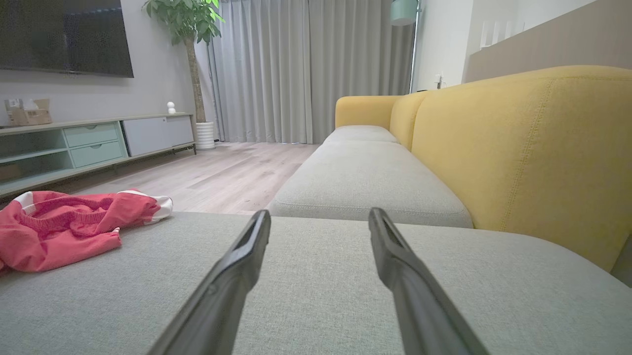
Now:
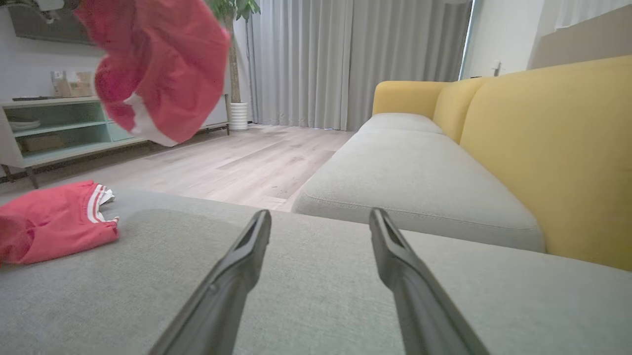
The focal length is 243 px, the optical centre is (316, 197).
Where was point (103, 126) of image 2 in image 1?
[65, 153]
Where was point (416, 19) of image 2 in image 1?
[368, 40]
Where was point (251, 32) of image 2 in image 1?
[213, 54]
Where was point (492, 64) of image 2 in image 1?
[434, 79]
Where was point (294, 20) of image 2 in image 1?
[255, 42]
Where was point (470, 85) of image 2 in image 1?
[416, 98]
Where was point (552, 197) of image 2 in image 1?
[475, 187]
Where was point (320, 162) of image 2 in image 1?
[289, 175]
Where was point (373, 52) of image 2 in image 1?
[331, 70]
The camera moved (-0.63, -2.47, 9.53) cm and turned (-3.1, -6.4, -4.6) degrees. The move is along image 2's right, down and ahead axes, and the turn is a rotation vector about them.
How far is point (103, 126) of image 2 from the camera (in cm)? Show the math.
In image 1: (65, 153)
Lens distortion: too large to triangulate
Depth ≈ 174.4 cm
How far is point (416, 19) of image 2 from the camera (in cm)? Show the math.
In image 1: (368, 40)
Lens distortion: small
Corrected for the turn = (368, 40) rotated by (3.1, 6.4, 4.6) degrees = (414, 21)
Parallax in x = 414 - 416 = -2 px, too small to triangulate
Depth ≈ 290.2 cm
